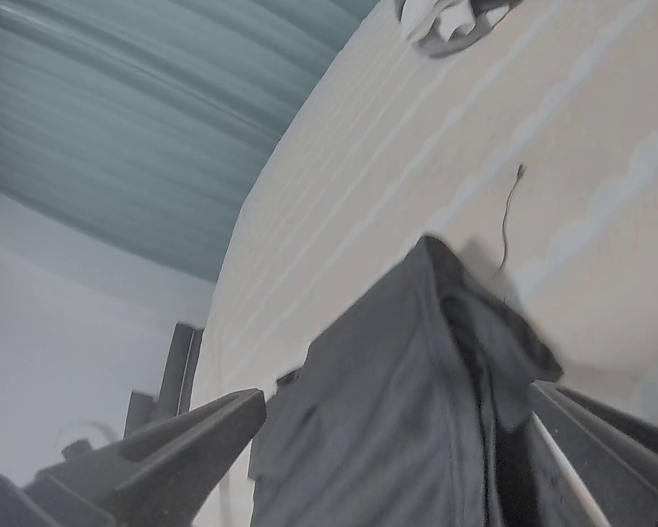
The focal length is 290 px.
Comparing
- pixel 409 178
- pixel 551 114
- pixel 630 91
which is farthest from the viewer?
pixel 409 178

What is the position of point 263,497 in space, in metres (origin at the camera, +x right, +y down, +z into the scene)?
(-0.072, 0.222, 0.239)

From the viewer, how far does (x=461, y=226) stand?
0.559 ft

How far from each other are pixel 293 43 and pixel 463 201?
1516mm

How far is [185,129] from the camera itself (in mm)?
1594

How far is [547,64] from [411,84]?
0.633 ft

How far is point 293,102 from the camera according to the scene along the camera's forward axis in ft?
4.86

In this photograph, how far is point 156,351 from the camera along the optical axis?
224.2 cm

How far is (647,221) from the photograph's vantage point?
0.238 ft

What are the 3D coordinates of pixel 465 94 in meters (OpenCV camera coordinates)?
(0.113, -0.146, 0.206)

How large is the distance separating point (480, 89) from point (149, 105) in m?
1.90

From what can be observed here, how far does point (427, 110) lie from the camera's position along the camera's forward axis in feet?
0.83

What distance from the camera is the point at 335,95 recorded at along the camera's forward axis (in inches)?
26.17

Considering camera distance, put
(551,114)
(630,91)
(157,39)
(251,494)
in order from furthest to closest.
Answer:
(157,39)
(251,494)
(551,114)
(630,91)

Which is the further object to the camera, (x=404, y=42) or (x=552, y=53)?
(x=404, y=42)

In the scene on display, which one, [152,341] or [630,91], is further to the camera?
[152,341]

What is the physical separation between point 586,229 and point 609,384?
0.07 m

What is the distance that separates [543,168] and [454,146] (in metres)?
0.09

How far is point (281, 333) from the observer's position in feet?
1.27

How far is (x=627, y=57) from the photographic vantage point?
8.2 centimetres

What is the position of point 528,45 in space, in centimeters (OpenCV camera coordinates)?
(14.7, -17.0, 15.4)

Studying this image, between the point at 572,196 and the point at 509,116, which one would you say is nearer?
the point at 572,196

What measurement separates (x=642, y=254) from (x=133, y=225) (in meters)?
2.71
